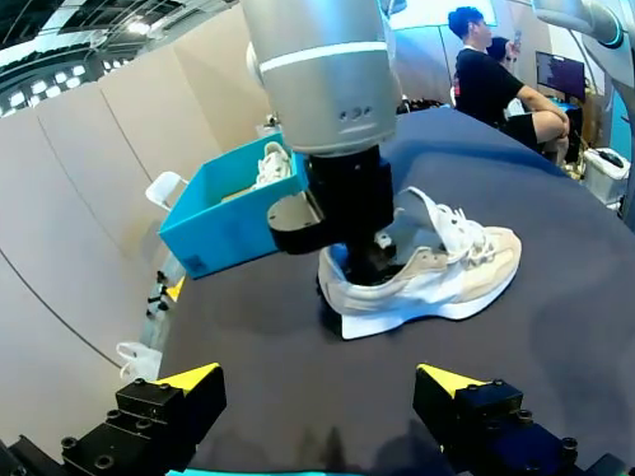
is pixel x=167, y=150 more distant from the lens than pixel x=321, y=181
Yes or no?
yes
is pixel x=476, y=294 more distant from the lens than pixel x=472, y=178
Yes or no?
no
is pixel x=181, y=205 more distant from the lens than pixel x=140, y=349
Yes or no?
no
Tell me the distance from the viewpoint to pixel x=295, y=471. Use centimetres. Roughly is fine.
21 cm
